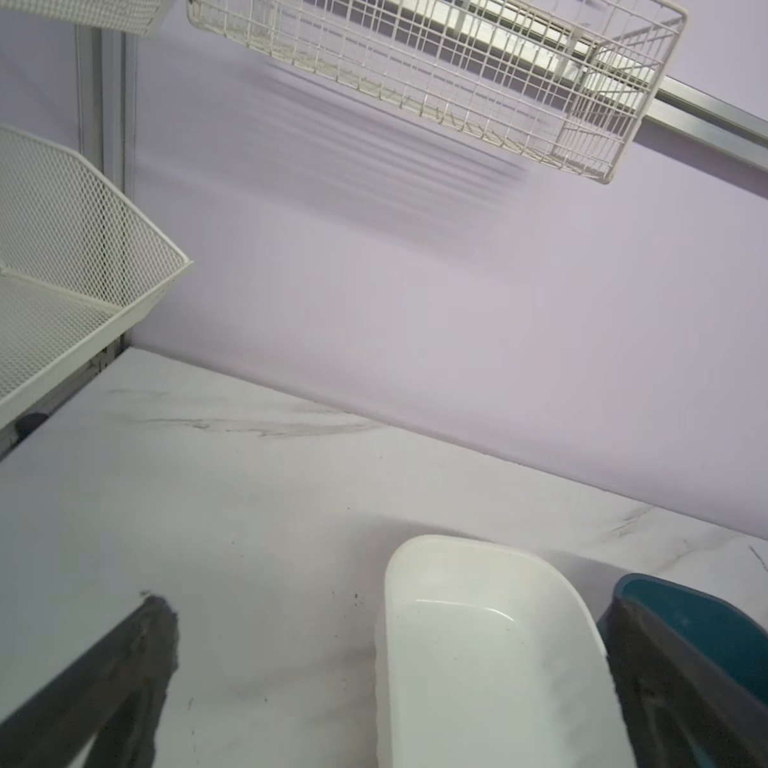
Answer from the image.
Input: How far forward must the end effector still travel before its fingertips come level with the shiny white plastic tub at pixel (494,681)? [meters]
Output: Still 0.134 m.
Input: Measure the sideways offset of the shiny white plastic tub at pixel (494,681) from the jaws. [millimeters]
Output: 77 mm right.
